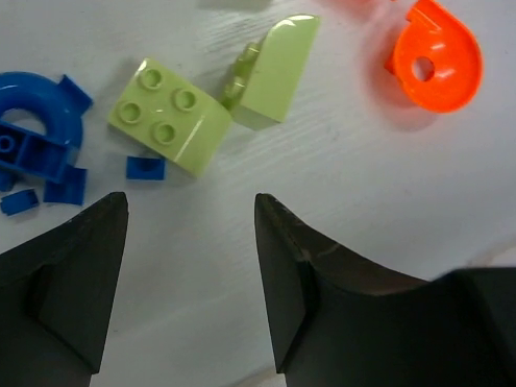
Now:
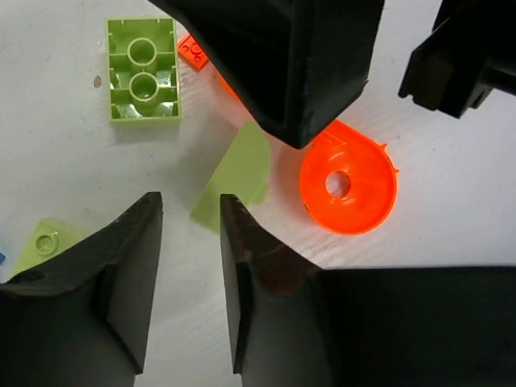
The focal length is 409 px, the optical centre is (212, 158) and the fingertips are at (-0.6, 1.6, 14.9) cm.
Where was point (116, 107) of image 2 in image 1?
out of view
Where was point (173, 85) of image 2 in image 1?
out of view
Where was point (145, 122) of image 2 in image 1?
out of view
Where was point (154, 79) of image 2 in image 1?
out of view
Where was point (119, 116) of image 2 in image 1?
out of view
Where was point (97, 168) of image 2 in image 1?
[194, 22]
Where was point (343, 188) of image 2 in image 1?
[430, 71]
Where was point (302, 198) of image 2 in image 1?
[396, 71]
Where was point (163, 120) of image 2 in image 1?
out of view
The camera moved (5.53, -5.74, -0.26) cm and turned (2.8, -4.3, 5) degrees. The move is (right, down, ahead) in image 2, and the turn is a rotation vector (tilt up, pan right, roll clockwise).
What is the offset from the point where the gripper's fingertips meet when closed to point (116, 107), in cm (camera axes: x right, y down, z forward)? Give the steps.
Same point in image 1: out of view, so can't triangulate
Depth by eye ≈ 17.9 cm
Right of the camera = (x - centre x) * depth / focal length = (116 - 212) * 17.9 / 409 = -4.2 cm
Down from the camera = (y - centre y) * depth / focal length = (107 - 158) * 17.9 / 409 = -2.2 cm
Offset = (right, down, depth) - fingertips = (-4.2, -2.2, 17.9) - (-0.6, 1.6, 14.9) = (-3.6, -3.8, 3.0) cm
Between the fingers? no
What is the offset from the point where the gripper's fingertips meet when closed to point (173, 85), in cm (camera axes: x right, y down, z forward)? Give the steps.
Same point in image 1: out of view, so can't triangulate
Depth by eye ≈ 18.5 cm
Right of the camera = (x - centre x) * depth / focal length = (173 - 212) * 18.5 / 409 = -1.8 cm
Down from the camera = (y - centre y) * depth / focal length = (85 - 158) * 18.5 / 409 = -3.3 cm
Offset = (right, down, depth) - fingertips = (-1.8, -3.3, 18.5) - (-0.6, 1.6, 14.9) = (-1.2, -4.9, 3.6) cm
Between the fingers? no
